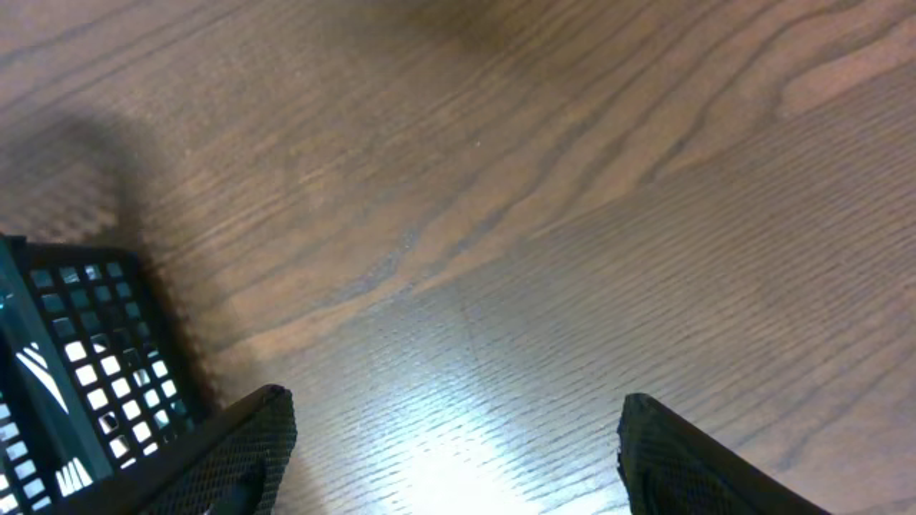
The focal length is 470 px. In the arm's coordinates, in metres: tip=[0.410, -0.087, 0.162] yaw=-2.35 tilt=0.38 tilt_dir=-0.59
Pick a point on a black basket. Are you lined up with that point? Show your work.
Black basket: at (100, 392)
Where the gripper would land: (477, 300)
Error right in the image ≈ -0.173 m
Error up in the image ≈ -0.038 m
Image right, in the arm's axes = (cos(yaw), sin(yaw)) = (cos(-2.35), sin(-2.35)) = (-0.703, -0.711)
Image up, in the arm's axes = (-sin(yaw), cos(yaw)) = (0.711, -0.703)
Move = error right × image right + error up × image up = -0.173 × (-0.703, -0.711) + (-0.038) × (0.711, -0.703) = (0.095, 0.150) m
Target = tip + move = (0.410, -0.087) + (0.095, 0.150) = (0.505, 0.063) m
Distance to move = √(0.095² + 0.150²) = 0.178 m
Lined up (within 0.02 m)? 0.178 ≥ 0.02, so no
